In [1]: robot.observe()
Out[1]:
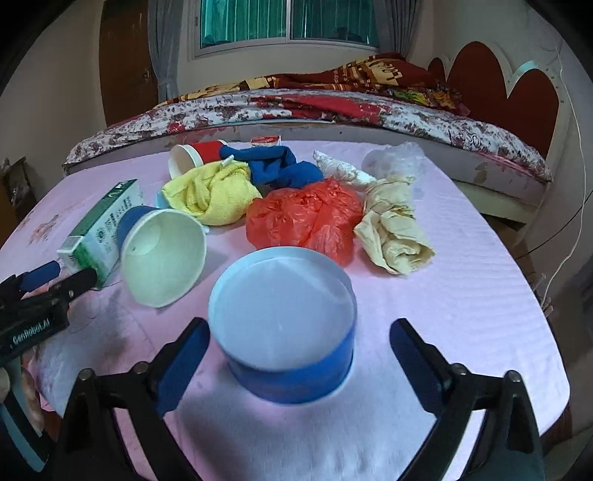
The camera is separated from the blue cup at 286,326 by 9.0 centimeters.
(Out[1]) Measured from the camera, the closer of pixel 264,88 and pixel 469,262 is pixel 469,262.
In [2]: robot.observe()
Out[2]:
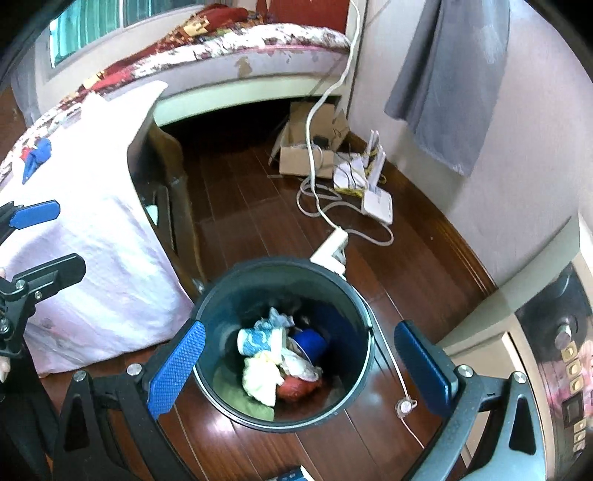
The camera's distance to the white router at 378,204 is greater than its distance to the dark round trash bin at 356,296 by 40.5 centimeters.
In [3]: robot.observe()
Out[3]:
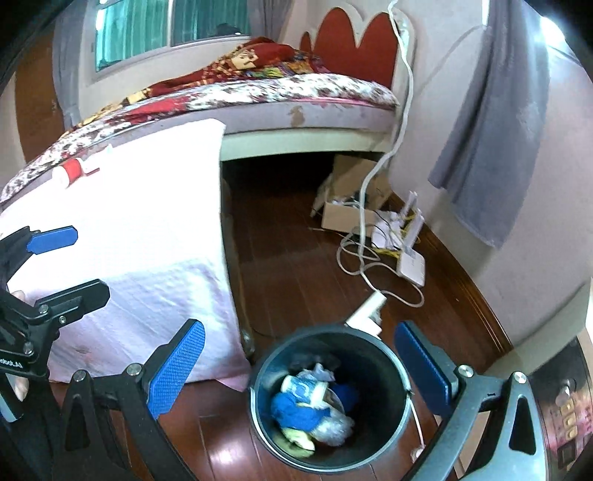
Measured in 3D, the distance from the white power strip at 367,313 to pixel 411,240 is 36.6 centimeters.
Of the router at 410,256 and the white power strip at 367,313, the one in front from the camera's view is the white power strip.
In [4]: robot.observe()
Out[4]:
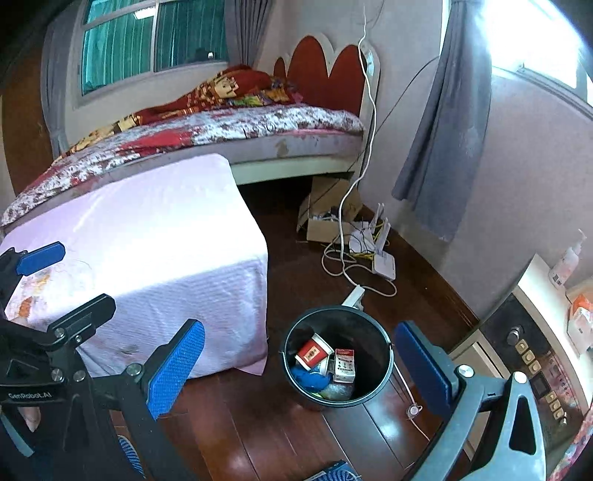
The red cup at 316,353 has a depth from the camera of 51.0 centimeters.
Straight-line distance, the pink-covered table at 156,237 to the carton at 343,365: 51.3 centimeters.
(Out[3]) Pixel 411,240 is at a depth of 76.2 centimeters.
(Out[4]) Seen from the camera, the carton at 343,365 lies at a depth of 52.0 centimeters.
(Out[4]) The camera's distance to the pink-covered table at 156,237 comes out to 36.7 centimeters.
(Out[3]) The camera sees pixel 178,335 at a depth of 8.9 centimeters.
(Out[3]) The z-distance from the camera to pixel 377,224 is 85.9 centimeters.
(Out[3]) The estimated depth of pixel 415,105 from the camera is 68.1 centimeters.
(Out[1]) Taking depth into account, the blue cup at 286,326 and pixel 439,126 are 63.0 centimeters apart.
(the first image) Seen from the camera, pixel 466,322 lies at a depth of 13.5 centimeters.
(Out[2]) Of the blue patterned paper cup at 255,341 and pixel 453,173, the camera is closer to the blue patterned paper cup at 255,341.
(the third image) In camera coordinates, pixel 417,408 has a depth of 43.7 centimeters.
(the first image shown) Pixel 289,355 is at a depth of 8.0 centimeters.
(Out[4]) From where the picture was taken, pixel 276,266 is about 93.4 centimeters away.
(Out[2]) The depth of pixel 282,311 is 45.6 centimeters.
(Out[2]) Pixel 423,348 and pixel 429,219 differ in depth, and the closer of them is pixel 423,348.
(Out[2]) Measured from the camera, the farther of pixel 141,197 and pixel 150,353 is pixel 141,197.
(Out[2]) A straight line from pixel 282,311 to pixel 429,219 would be 60.1 centimeters long.
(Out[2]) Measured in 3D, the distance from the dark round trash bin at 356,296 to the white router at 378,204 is 49.9 centimeters.
